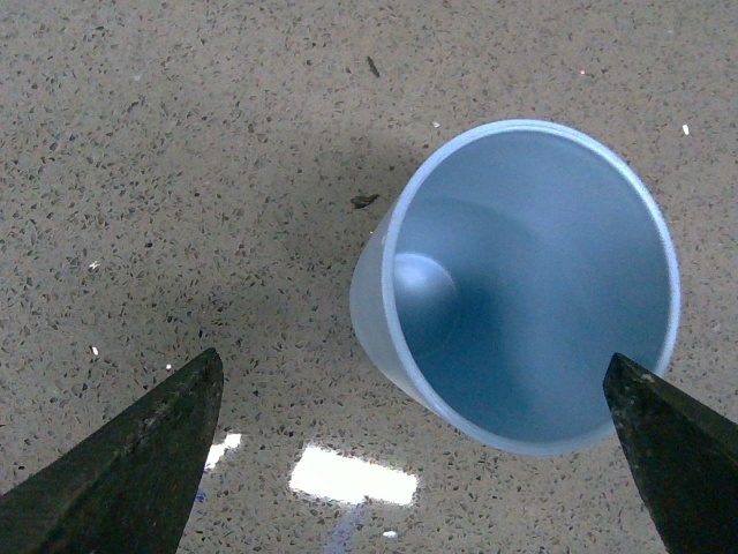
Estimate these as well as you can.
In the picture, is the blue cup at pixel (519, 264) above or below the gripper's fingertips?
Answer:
above
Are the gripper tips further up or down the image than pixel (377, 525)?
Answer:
up
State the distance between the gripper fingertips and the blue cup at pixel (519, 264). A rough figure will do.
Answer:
9 cm
